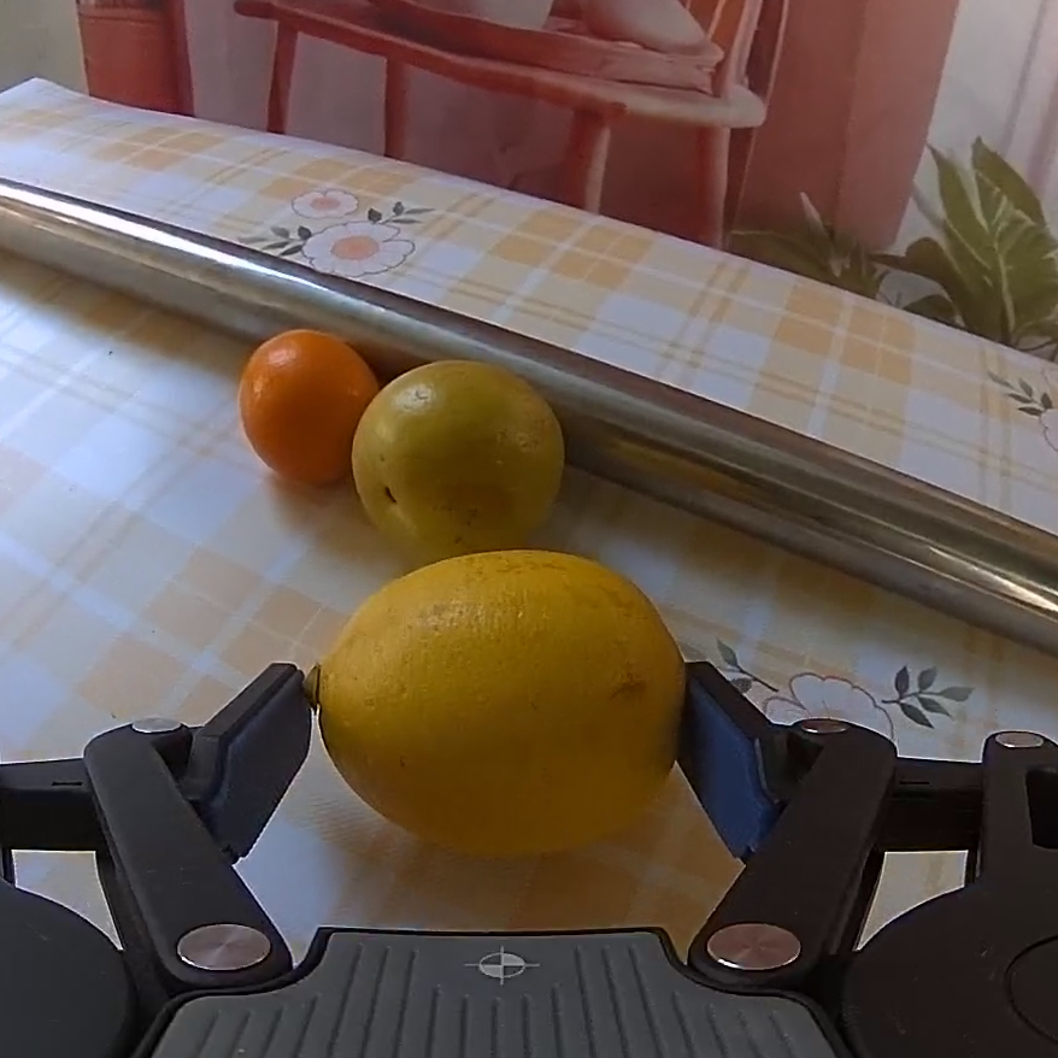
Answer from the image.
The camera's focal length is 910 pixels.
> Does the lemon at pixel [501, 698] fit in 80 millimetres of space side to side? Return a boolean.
true
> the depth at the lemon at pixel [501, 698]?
Estimated at 119 millimetres.
